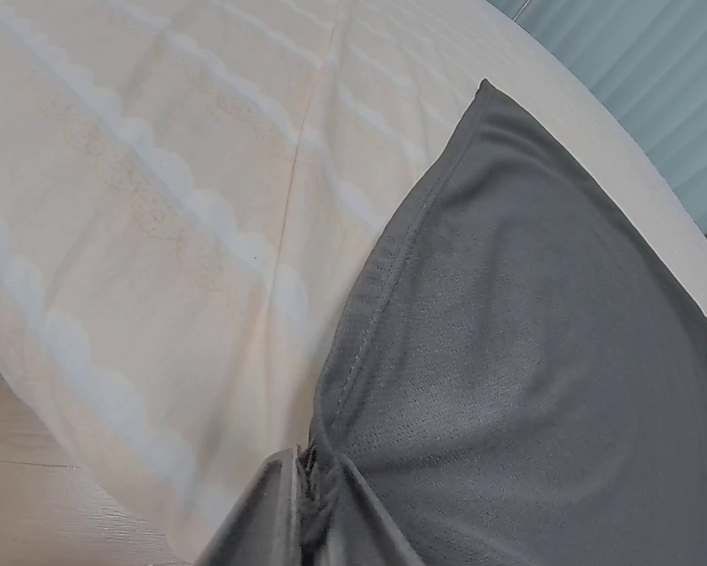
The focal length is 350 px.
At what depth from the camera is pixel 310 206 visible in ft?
0.53

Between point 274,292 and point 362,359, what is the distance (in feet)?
0.14

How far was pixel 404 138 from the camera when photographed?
23.0 centimetres

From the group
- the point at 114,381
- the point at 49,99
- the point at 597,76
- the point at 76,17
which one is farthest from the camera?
the point at 597,76

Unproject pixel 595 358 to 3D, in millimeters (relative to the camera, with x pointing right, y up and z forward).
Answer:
(165, -51, 211)

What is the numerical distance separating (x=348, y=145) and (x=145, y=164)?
0.377 feet

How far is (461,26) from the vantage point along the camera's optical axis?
1.671 feet

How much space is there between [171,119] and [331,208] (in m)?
0.09

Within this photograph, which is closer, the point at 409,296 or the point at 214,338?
the point at 214,338

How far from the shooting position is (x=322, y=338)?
0.14 meters

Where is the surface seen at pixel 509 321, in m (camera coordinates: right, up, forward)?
(0.085, -0.021, 0.184)

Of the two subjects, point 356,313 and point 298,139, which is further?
point 298,139

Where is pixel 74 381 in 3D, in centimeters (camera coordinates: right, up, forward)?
(-9.4, -3.5, 9.3)

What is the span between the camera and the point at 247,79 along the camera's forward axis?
0.19 meters

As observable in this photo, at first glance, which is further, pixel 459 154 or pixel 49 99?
pixel 459 154

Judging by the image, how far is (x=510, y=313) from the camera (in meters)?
0.19

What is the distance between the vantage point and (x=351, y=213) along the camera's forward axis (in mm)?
174

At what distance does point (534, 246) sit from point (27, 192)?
0.939 ft

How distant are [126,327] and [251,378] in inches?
1.87

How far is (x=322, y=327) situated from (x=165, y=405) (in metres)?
0.07

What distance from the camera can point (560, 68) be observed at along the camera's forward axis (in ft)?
2.90

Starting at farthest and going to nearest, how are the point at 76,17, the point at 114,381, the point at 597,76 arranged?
the point at 597,76, the point at 76,17, the point at 114,381

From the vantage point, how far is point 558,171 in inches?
12.19
